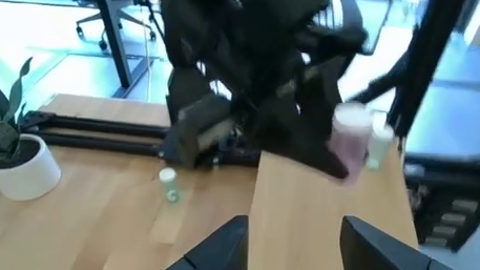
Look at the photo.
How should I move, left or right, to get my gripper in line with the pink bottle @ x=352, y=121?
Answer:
Should be right.
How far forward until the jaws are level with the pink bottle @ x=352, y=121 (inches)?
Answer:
Roughly 5.2 inches ahead of the tips.
